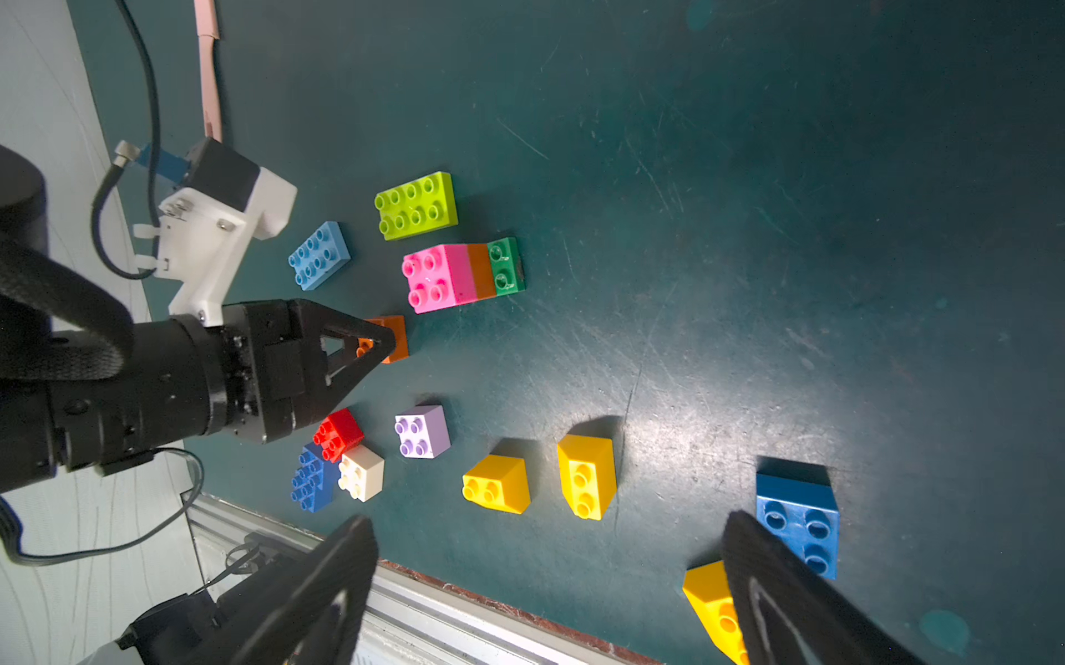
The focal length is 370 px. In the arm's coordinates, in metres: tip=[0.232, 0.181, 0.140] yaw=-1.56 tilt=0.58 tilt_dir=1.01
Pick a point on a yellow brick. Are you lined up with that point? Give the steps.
Yellow brick: at (586, 453)
Going straight down, the gripper lands at: (656, 390)
Offset right in the picture ≈ -0.033 m
Offset up in the picture ≈ -0.035 m
Picture right, in the arm's axes = (cos(yaw), sin(yaw)) = (cos(-1.56), sin(-1.56)) = (0.011, -1.000)
Picture up, in the arm's axes = (-sin(yaw), cos(yaw)) = (1.000, 0.011)
Move = offset right × picture right + offset up × picture up = -0.033 × (0.011, -1.000) + (-0.035) × (1.000, 0.011) = (-0.035, 0.033) m
Goal = tip + move = (0.232, 0.181) + (-0.035, 0.033) = (0.197, 0.214) m
Length of the move = √((-0.035)² + 0.033²) = 0.048 m
Lined up (within 0.02 m)? 0.048 ≥ 0.02, so no
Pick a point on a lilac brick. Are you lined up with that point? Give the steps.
Lilac brick: at (419, 425)
Going straight down, the gripper lands at: (656, 390)
Offset right in the picture ≈ -0.162 m
Offset up in the picture ≈ -0.045 m
Picture right, in the arm's axes = (cos(yaw), sin(yaw)) = (cos(-1.56), sin(-1.56)) = (0.011, -1.000)
Picture up, in the arm's axes = (-sin(yaw), cos(yaw)) = (1.000, 0.011)
Move = offset right × picture right + offset up × picture up = -0.162 × (0.011, -1.000) + (-0.045) × (1.000, 0.011) = (-0.047, 0.162) m
Goal = tip + move = (0.232, 0.181) + (-0.047, 0.162) = (0.185, 0.343) m
Length of the move = √((-0.047)² + 0.162²) = 0.169 m
Lined up (within 0.02 m)? 0.169 ≥ 0.02, so no
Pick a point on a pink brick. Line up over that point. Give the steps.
Pink brick: at (438, 271)
Going straight down, the gripper lands at: (656, 390)
Offset right in the picture ≈ -0.109 m
Offset up in the picture ≈ 0.061 m
Picture right, in the arm's axes = (cos(yaw), sin(yaw)) = (cos(-1.56), sin(-1.56)) = (0.011, -1.000)
Picture up, in the arm's axes = (-sin(yaw), cos(yaw)) = (1.000, 0.011)
Move = offset right × picture right + offset up × picture up = -0.109 × (0.011, -1.000) + 0.061 × (1.000, 0.011) = (0.060, 0.110) m
Goal = tip + move = (0.232, 0.181) + (0.060, 0.110) = (0.292, 0.291) m
Length of the move = √(0.060² + 0.110²) = 0.125 m
Lined up already (within 0.02 m)? 0.125 ≥ 0.02, so no
